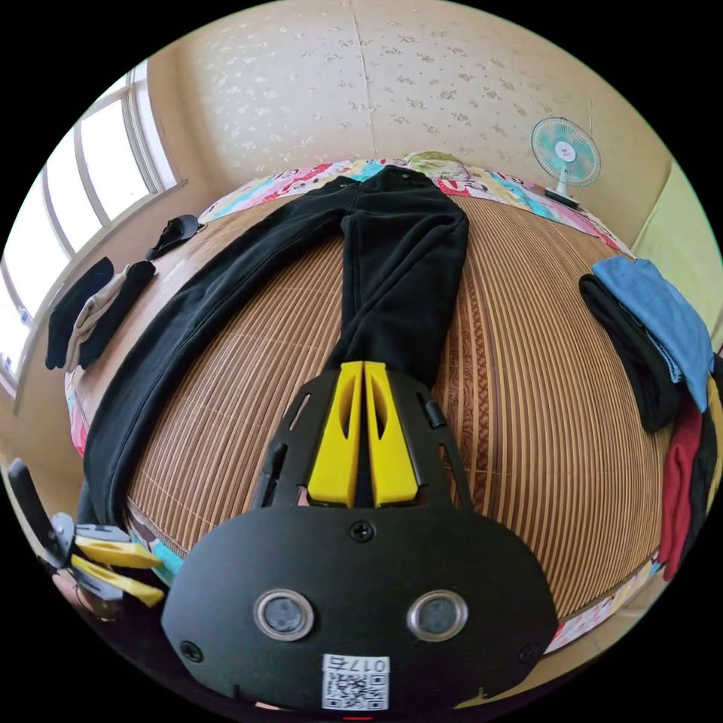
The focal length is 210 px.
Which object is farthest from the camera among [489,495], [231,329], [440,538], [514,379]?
[231,329]

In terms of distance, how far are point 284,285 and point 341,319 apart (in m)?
0.106

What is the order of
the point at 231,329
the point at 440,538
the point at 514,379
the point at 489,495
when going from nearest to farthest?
the point at 440,538, the point at 489,495, the point at 514,379, the point at 231,329

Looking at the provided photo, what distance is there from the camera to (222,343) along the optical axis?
0.684 ft

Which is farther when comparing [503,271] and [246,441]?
[503,271]

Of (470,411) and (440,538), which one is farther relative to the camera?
(470,411)

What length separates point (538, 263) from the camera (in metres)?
0.230

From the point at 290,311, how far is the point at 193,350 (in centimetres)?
12.6

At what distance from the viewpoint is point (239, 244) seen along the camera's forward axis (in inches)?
12.00

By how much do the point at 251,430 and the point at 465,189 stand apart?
0.747 meters

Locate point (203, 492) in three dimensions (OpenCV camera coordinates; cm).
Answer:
(-13.1, 10.0, 12.7)

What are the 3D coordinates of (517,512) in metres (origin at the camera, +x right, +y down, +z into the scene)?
(0.100, 0.092, 0.097)

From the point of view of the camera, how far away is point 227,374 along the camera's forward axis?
18.6cm

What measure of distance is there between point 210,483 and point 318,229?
34.3 centimetres

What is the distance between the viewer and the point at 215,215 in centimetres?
59.9

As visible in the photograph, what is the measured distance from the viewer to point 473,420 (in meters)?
0.136

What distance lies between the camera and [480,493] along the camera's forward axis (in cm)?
10.9

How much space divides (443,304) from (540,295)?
5.63 inches

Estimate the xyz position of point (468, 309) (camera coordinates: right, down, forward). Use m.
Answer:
(0.105, -0.060, 0.191)

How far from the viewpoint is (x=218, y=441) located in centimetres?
15.2

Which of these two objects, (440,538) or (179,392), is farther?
(179,392)

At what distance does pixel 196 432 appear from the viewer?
0.515 feet

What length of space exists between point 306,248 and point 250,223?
32.8 centimetres
